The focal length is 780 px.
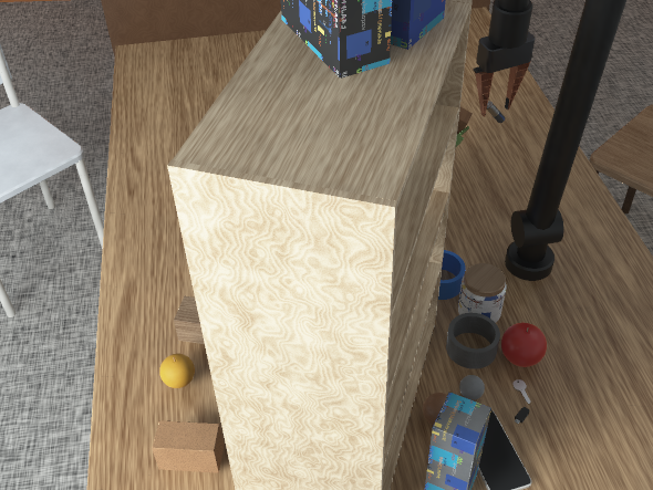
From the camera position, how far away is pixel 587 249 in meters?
1.617

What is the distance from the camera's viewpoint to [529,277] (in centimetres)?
154.5

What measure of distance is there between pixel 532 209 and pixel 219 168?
83.7 cm

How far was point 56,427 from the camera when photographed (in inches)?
88.18

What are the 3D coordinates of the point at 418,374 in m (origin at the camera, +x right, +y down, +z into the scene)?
(0.165, 0.231, 1.388)

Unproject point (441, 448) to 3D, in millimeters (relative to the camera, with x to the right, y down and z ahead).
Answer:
(165, 293, 1120)

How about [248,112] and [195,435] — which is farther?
[195,435]

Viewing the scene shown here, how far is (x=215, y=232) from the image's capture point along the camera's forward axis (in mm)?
832

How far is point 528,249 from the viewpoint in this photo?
5.000ft

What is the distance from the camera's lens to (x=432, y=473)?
1176 millimetres

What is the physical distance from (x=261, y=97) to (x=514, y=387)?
30.24 inches

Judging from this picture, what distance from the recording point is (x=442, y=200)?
1.230 meters

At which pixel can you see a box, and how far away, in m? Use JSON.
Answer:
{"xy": [188, 446], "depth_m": 1.228}

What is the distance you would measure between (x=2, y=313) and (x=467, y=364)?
1.761m

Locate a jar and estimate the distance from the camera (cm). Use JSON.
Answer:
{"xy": [483, 291], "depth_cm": 140.7}

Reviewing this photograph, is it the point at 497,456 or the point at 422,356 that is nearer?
the point at 497,456

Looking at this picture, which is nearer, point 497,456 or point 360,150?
point 360,150

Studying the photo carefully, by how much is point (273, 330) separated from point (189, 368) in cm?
49.5

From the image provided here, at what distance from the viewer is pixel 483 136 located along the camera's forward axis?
1.906 m
